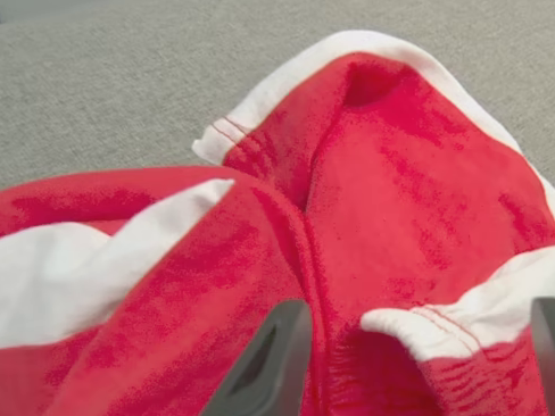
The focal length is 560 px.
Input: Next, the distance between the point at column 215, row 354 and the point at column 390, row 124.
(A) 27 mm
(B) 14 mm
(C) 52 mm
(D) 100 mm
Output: (D) 100 mm
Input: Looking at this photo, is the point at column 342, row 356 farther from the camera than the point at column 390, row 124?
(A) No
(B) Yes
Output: (A) No
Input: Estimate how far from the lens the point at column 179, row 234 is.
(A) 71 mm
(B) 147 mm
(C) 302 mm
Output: (B) 147 mm
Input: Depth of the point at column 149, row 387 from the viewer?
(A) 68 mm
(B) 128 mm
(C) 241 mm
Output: (B) 128 mm
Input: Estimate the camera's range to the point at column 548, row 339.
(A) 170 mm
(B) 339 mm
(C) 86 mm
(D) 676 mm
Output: (C) 86 mm
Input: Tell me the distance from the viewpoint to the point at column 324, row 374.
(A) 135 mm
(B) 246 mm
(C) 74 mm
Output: (A) 135 mm
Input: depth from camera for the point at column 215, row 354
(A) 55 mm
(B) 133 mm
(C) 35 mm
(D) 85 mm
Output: (B) 133 mm
